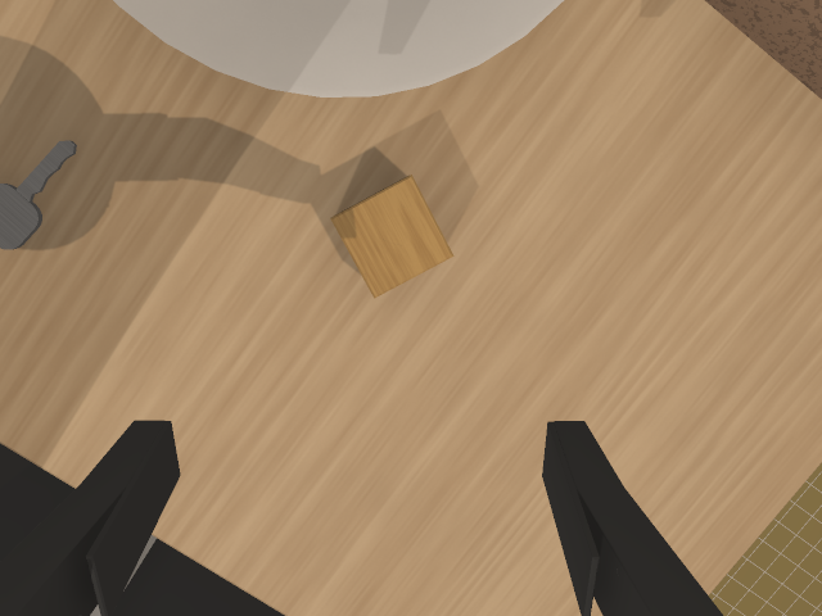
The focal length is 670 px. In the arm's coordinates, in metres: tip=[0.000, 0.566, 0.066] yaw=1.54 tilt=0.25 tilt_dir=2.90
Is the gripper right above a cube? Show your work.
Cube: pixel (392, 236)
Going straight down, the gripper lands at: (367, 313)
Gap right in the picture ≈ 0.010 m
Gap up in the picture ≈ 0.034 m
Picture right, in the arm's axes = (cos(yaw), sin(yaw)) = (cos(1.54), sin(1.54)) = (0.031, 1.000)
Picture up, in the arm's axes = (-sin(yaw), cos(yaw)) = (-1.000, 0.031)
Move = gap right × picture right + gap up × picture up = 0.010 × (0.031, 1.000) + 0.034 × (-1.000, 0.031) = (-0.034, 0.011) m
New position = tip + move = (0.000, 0.566) + (-0.034, 0.011) = (-0.034, 0.577) m
Length of the move = √((-0.034)² + 0.011²) = 0.036 m
Lined up (within 0.02 m)? 0.036 ≥ 0.02, so no
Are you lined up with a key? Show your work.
Key: pixel (21, 203)
Going straight down, the gripper lands at: (367, 313)
Gap right in the picture ≈ -0.136 m
Gap up in the picture ≈ 0.046 m
Picture right, in the arm's axes = (cos(yaw), sin(yaw)) = (cos(1.54), sin(1.54)) = (0.031, 1.000)
Picture up, in the arm's axes = (-sin(yaw), cos(yaw)) = (-1.000, 0.031)
Move = gap right × picture right + gap up × picture up = -0.136 × (0.031, 1.000) + 0.046 × (-1.000, 0.031) = (-0.050, -0.135) m
New position = tip + move = (0.000, 0.566) + (-0.050, -0.135) = (-0.050, 0.431) m
Length of the move = √((-0.050)² + (-0.135)²) = 0.144 m
Lined up (within 0.02 m)? 0.144 ≥ 0.02, so no
